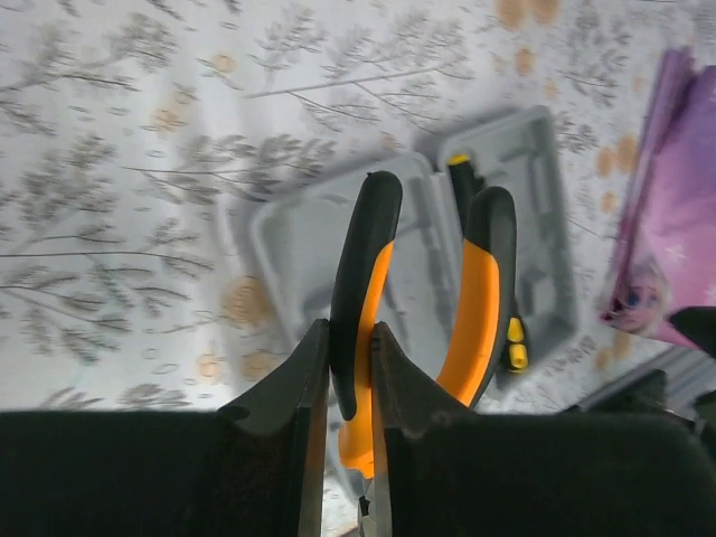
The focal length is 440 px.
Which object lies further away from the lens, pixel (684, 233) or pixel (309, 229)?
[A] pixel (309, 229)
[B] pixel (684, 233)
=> B
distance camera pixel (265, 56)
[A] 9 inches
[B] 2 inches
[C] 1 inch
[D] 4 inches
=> A
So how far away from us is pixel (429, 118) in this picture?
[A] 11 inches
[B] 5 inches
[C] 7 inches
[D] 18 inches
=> A
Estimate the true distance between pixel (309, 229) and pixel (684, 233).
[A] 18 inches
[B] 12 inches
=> A
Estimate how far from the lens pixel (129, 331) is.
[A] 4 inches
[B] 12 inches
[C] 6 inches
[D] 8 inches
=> D
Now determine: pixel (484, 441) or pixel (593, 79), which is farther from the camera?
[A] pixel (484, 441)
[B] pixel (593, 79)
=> B
